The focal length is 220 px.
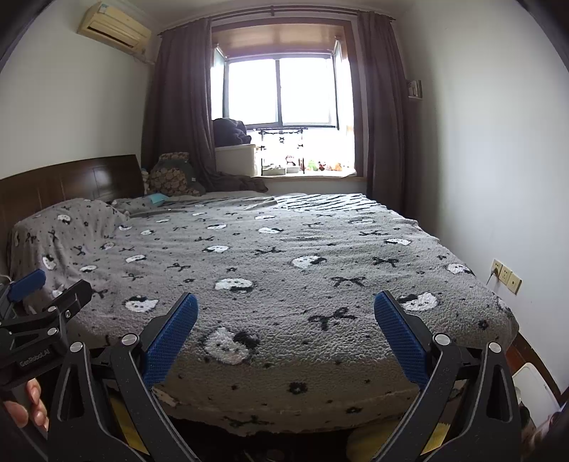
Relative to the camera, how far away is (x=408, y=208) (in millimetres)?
1809

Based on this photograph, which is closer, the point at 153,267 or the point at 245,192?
the point at 153,267

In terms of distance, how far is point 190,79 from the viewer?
1537 mm

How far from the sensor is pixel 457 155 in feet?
3.75

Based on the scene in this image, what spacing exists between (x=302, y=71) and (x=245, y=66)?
731 millimetres

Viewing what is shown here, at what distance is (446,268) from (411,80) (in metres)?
1.97

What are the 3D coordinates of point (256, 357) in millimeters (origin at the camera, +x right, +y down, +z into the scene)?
(-43, 195, 304)

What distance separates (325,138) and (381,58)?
1.22 m

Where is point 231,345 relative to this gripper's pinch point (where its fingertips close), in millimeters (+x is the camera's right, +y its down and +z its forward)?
(-87, 149, 194)

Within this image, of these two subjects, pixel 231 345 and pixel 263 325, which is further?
pixel 263 325

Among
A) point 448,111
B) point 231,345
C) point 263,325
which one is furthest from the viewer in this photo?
point 448,111

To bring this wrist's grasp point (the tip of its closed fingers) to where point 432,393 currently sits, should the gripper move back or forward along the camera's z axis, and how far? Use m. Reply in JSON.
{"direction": "back", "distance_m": 0.088}

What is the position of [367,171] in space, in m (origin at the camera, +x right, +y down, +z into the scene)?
(0.756, -0.563, 1.815)

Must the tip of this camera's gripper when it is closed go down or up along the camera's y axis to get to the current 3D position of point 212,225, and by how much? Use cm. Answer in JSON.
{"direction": "up", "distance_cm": 7.2}

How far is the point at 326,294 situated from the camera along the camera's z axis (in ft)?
1.46

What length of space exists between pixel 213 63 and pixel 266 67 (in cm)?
73.0

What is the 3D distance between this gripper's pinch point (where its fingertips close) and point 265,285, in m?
0.38

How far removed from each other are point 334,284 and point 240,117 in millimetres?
2555

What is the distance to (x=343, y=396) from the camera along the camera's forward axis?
0.883ft

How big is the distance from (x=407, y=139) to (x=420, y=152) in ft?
0.54

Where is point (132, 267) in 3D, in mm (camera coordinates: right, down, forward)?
(-490, 110, 584)

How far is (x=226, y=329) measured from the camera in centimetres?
35.3

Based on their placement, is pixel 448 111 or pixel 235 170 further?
pixel 235 170

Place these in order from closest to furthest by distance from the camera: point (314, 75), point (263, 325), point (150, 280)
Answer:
point (263, 325) → point (150, 280) → point (314, 75)

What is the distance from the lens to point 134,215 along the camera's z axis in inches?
46.48

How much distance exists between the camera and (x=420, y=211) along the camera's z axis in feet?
5.63

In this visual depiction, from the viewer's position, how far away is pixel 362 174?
1.88 m
